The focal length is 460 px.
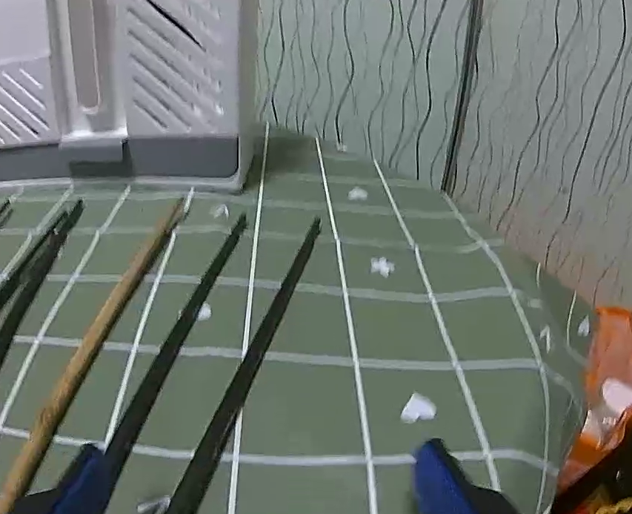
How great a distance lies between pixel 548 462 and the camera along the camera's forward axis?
17.6 centimetres

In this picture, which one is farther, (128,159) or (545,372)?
(128,159)

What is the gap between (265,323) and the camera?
0.678 ft

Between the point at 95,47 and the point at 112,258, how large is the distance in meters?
0.151

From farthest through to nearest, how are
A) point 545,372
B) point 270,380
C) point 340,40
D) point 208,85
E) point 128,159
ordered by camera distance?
point 340,40, point 128,159, point 208,85, point 545,372, point 270,380

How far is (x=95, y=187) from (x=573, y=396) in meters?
0.353

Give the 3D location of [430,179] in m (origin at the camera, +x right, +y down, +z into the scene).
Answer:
(0.165, -0.114, 0.639)

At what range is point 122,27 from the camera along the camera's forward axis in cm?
25.1

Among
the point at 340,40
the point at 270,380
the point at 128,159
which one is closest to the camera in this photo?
the point at 270,380

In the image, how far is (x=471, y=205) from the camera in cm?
62.7

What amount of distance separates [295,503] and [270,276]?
126 millimetres

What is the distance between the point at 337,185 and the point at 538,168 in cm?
37.3

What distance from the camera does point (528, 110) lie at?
53.8cm

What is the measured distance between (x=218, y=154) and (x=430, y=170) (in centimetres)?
40.2

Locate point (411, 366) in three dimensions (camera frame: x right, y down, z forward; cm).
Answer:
(4.3, 4.7, 19.5)

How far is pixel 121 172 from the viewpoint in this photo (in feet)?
1.019

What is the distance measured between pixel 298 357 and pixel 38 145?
0.261m

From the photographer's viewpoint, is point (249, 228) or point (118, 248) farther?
point (249, 228)

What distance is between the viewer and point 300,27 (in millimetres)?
573

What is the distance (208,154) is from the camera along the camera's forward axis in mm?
305

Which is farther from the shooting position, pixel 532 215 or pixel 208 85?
pixel 532 215

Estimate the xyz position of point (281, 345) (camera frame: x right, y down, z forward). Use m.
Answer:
(-0.015, 0.039, 0.197)

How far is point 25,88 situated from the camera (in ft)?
0.885
